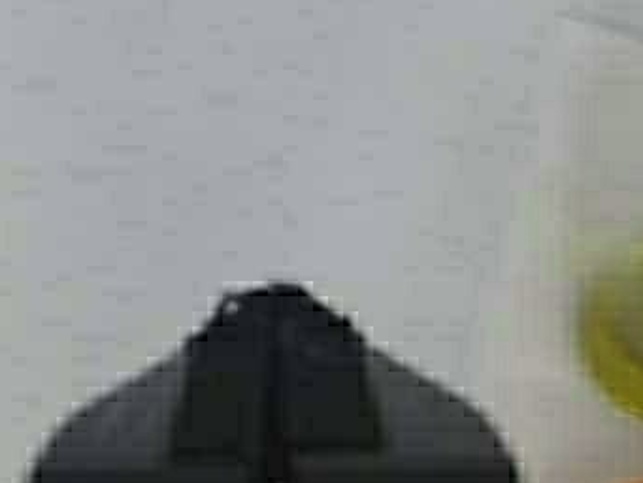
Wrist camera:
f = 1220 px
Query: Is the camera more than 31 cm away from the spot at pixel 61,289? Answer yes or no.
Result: Yes
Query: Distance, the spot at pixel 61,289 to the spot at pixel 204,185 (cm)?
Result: approx 7.2 cm
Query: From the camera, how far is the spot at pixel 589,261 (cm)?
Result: It's roughly 53.3 cm from the lens.
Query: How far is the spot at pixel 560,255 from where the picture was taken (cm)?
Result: It's 53.1 cm away.
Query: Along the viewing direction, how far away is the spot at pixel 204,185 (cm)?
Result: Looks like 49.3 cm.
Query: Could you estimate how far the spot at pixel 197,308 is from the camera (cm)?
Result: Roughly 47.6 cm.
